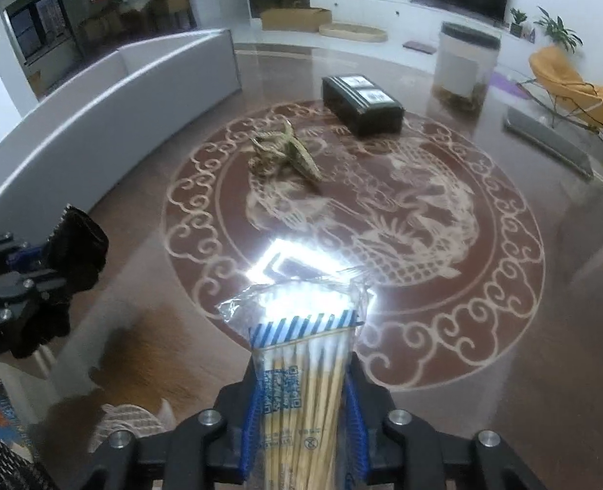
Operator: Is point column 86, row 415 nearer the camera than point column 486, row 434, or is it the reverse?
Robot: Point column 486, row 434.
Operator: How far off is point column 179, row 311 from whoever took this picture? Roughly is fine.
Robot: 20 centimeters.
Operator: Straight-line distance, point column 172, row 442 to point column 86, row 415? Roughly is fine.
Robot: 17 centimeters.
